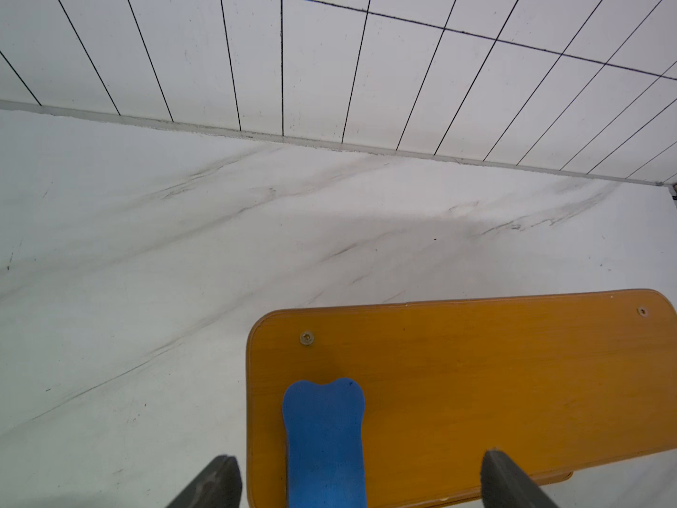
Input: What is the lateral distance, with direction, from the gripper tips to the blue eraser at column 325, row 461? Measure in inches.
Output: left 0.4 inches
Input: How much does the wrist need to advance for the fingertips to be even with the blue eraser at column 325, row 461?
A: 1.0 inches
B: 2.0 inches
Output: A
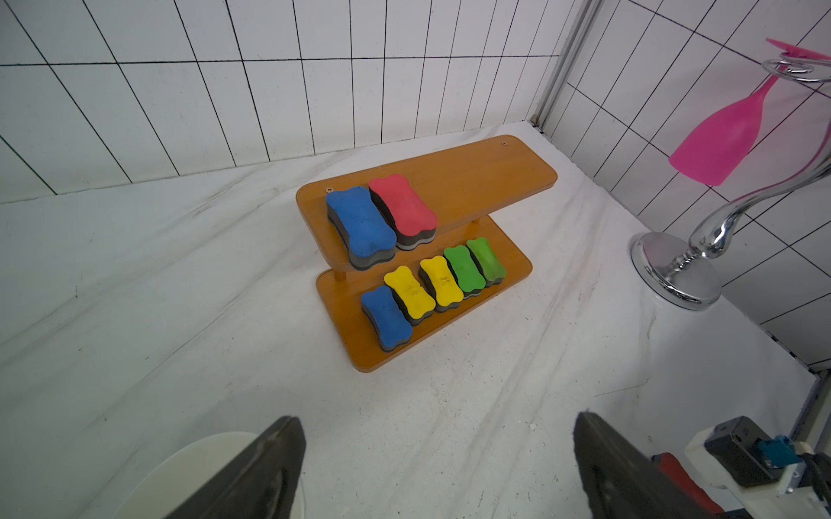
Input: What is the lateral distance, with direction, from the gripper tips to the blue eraser?
A: left 1.9 inches
B: right 1.9 inches
Output: A
Input: How much does the wrist need to advance for the fingertips to be even with the blue eraser?
A: 35.9 inches
B: 17.1 inches
C: 8.2 inches
D: 75.2 inches
Output: C
